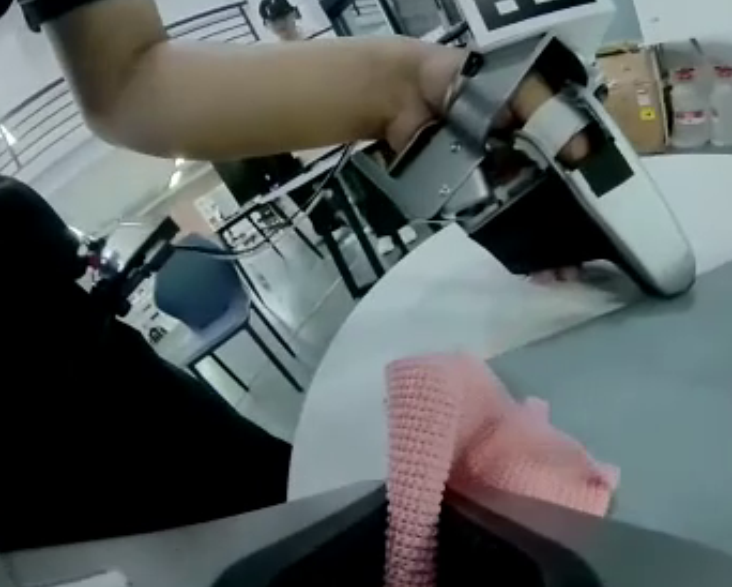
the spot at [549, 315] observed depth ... 0.163 metres
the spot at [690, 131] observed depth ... 1.513 metres
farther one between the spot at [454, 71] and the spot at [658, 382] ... the spot at [454, 71]
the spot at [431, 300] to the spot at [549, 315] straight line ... 0.092 metres
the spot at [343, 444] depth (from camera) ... 0.164 metres
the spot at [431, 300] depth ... 0.238 metres
